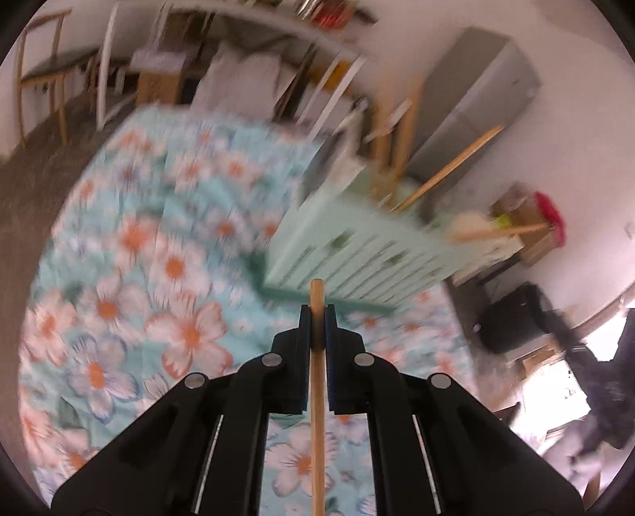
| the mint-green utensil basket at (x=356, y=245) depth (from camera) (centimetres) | 18.4 |
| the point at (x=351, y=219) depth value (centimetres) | 16.0 |
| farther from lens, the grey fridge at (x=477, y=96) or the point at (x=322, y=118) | grey fridge at (x=477, y=96) |
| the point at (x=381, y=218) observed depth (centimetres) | 16.1 |
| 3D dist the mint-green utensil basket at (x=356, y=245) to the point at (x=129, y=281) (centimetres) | 18.7 |
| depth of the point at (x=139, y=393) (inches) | 5.0 |
